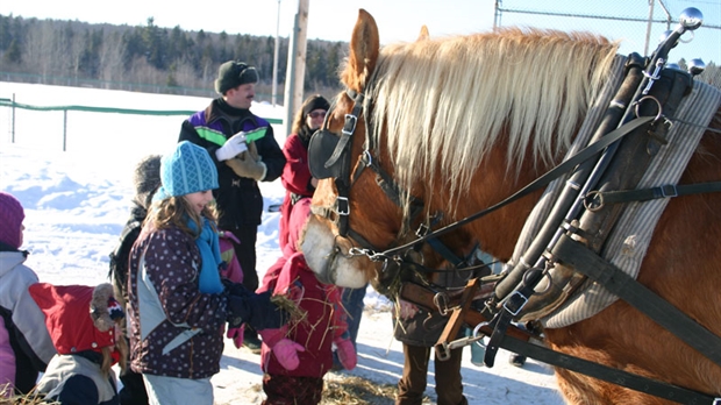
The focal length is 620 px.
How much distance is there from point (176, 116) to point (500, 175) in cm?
1940

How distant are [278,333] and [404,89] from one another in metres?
1.55

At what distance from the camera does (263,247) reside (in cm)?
653

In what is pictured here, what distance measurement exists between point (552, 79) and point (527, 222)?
39 cm

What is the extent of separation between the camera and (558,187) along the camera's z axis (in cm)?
156

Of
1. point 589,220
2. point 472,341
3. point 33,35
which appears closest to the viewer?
point 589,220

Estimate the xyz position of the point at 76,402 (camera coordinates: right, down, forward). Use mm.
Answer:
(-1167, 819, 2537)

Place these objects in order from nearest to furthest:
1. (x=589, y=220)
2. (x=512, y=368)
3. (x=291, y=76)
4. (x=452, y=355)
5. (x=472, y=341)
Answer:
(x=589, y=220)
(x=472, y=341)
(x=452, y=355)
(x=512, y=368)
(x=291, y=76)

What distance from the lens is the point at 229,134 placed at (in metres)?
4.30

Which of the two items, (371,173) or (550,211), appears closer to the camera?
(550,211)

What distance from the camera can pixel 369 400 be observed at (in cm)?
363

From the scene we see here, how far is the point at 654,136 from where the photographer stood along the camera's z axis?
1452 mm

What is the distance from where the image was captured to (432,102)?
1.75 meters

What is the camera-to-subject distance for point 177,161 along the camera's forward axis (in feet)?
8.60

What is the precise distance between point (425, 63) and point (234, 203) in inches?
106

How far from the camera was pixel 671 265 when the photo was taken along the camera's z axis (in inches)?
57.8

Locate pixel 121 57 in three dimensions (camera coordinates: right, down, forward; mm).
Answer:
(-21882, -13257, 56594)

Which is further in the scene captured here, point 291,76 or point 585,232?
point 291,76

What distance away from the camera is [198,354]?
2584mm

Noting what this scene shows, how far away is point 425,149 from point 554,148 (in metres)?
0.35

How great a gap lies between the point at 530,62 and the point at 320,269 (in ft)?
3.07

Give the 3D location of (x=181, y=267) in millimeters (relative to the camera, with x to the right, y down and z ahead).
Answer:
(-716, 259, 2479)

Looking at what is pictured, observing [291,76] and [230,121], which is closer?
[230,121]
